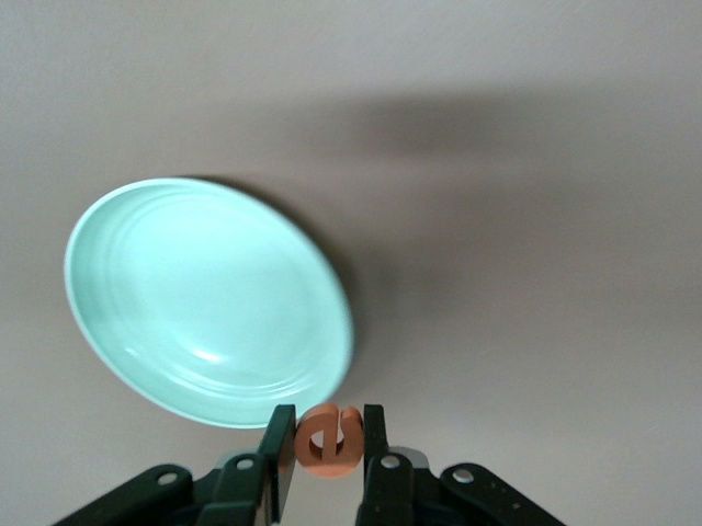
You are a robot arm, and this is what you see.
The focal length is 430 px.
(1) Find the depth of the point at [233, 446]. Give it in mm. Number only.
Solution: 386
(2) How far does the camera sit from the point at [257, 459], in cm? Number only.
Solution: 12
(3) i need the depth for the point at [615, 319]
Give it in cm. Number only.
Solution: 27
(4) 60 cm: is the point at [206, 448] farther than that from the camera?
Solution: nope
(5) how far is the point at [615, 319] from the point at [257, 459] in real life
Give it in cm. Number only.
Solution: 24
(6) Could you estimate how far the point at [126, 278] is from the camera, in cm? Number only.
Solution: 30
